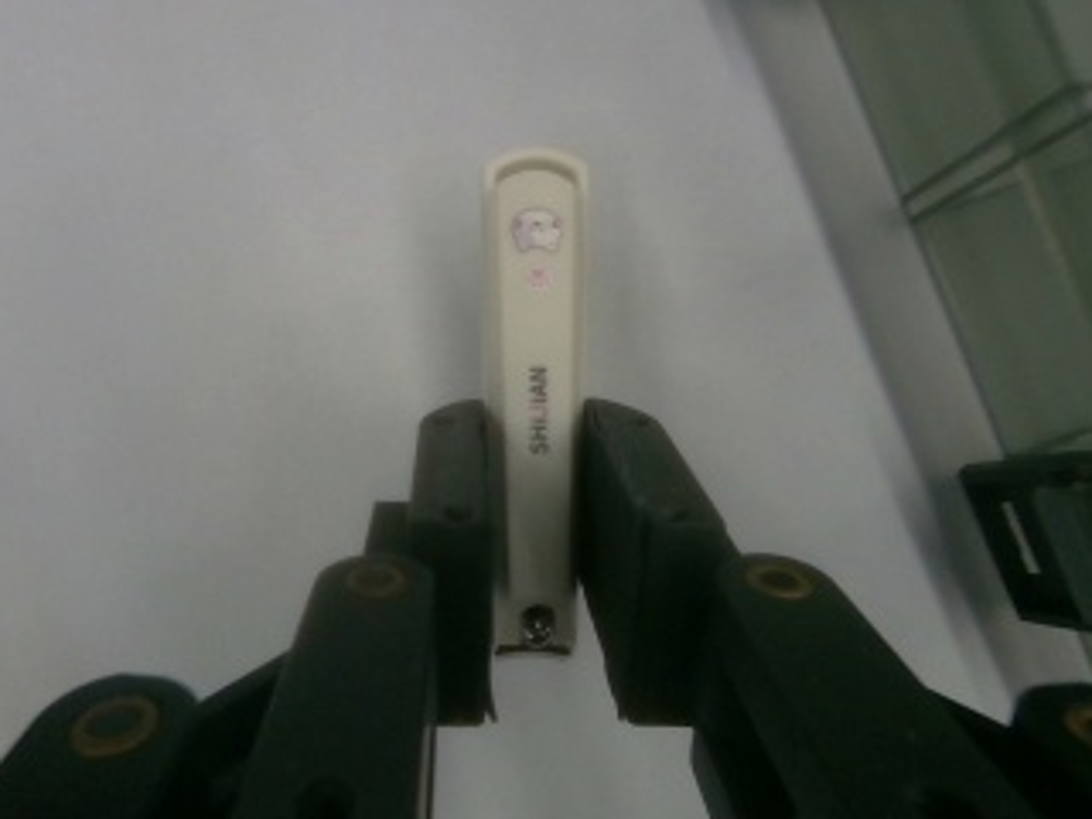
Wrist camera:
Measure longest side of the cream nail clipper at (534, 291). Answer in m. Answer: My estimate is 0.059 metres.
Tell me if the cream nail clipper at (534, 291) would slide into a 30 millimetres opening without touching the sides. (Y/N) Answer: Y
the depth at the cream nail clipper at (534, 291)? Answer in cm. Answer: Around 8.6 centimetres.
